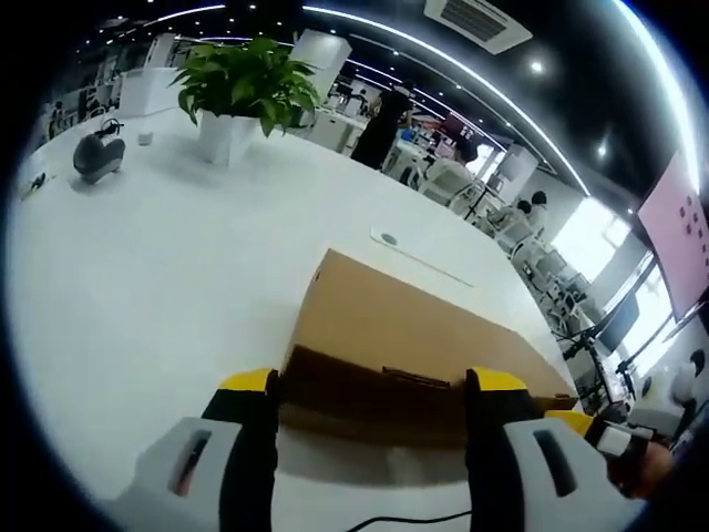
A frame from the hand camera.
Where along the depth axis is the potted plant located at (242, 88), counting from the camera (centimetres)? 27.4
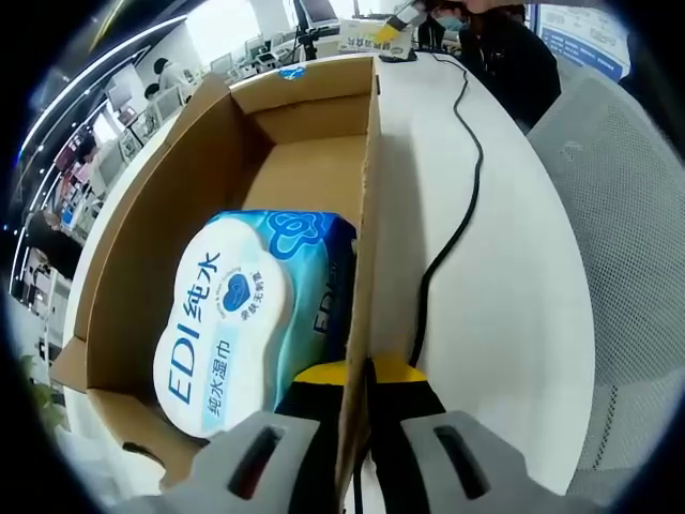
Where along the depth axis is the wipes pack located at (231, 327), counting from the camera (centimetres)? 7.6
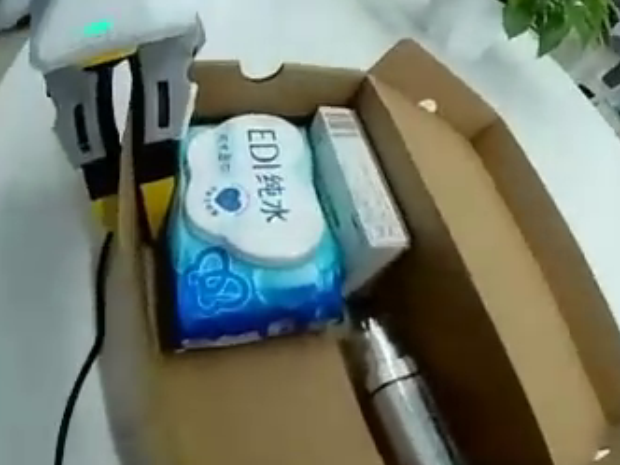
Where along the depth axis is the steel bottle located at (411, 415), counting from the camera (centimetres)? 18.7
